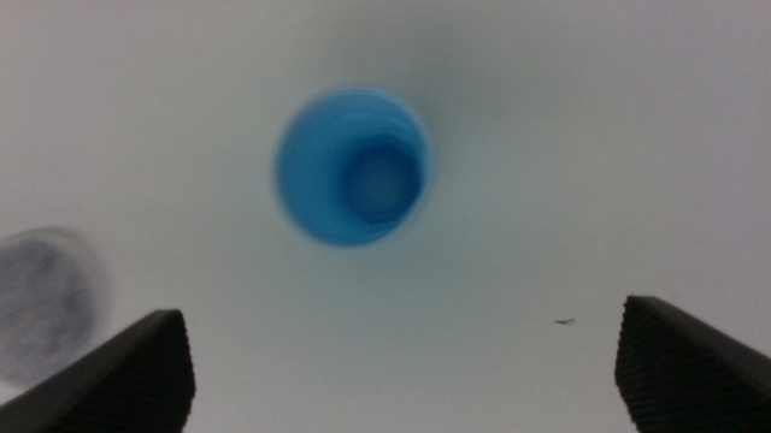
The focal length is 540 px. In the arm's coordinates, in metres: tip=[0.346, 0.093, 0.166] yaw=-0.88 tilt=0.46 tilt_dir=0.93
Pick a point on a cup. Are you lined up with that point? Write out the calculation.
Cup: at (353, 167)
Going straight down, the gripper lands at: (434, 310)
Offset right in the image ≈ -0.044 m
Offset up in the image ≈ 0.078 m
Image right, in the arm's axes = (cos(yaw), sin(yaw)) = (cos(-0.88), sin(-0.88)) = (0.637, -0.771)
Image up, in the arm's axes = (-sin(yaw), cos(yaw)) = (0.771, 0.637)
Move = offset right × image right + offset up × image up = -0.044 × (0.637, -0.771) + 0.078 × (0.771, 0.637) = (0.032, 0.084) m
Goal = tip + move = (0.346, 0.093) + (0.032, 0.084) = (0.378, 0.177) m
Distance to move = √(0.032² + 0.084²) = 0.090 m
Lined up (within 0.02 m)? 0.090 ≥ 0.02, so no
